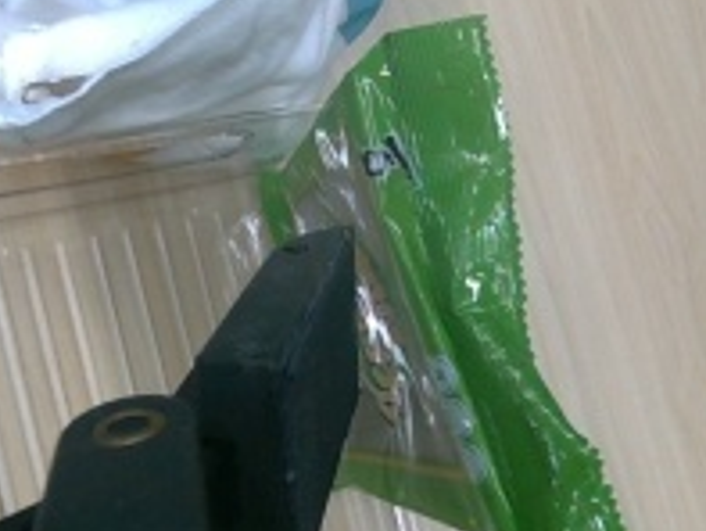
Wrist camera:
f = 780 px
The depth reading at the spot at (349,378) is 9.7 cm.
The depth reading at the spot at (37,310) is 27.2 cm.
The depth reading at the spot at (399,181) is 16.4 cm.
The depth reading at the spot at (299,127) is 27.7 cm.
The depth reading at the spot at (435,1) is 32.5 cm.
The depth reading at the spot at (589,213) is 33.3 cm.
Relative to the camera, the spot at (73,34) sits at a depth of 21.3 cm.
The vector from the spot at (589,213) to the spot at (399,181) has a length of 19.4 cm.
